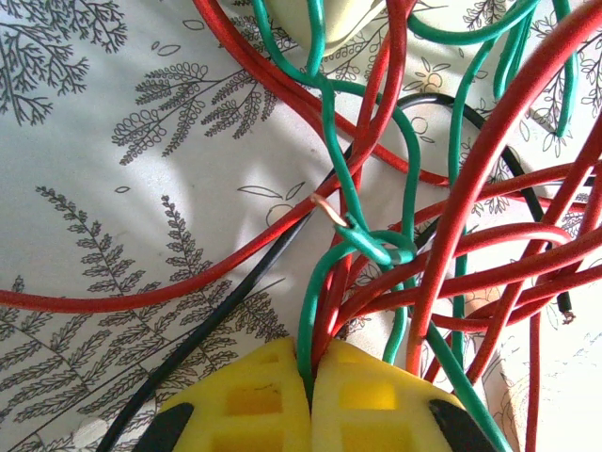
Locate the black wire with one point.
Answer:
(216, 323)

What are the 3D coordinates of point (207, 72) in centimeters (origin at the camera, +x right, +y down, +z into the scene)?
(-2.6, -4.2, 9.9)

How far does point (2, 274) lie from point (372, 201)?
0.094 m

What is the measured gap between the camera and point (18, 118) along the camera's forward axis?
87mm

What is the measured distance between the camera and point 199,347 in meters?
0.092

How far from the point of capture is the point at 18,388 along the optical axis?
3.22 inches

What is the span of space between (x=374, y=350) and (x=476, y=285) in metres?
0.044

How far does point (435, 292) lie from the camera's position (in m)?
0.064

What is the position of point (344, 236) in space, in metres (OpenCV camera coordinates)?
(0.008, 0.002, 0.077)

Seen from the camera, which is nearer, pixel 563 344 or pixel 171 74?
pixel 171 74

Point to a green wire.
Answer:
(330, 137)

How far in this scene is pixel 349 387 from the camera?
6.9 cm

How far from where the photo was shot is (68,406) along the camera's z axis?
0.084m

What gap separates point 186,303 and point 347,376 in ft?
0.145

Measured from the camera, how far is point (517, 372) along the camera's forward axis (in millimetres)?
112

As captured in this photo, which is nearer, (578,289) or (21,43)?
(21,43)

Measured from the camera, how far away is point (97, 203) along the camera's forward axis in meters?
0.089

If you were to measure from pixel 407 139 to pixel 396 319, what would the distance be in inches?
1.89

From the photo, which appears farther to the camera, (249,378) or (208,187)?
(208,187)
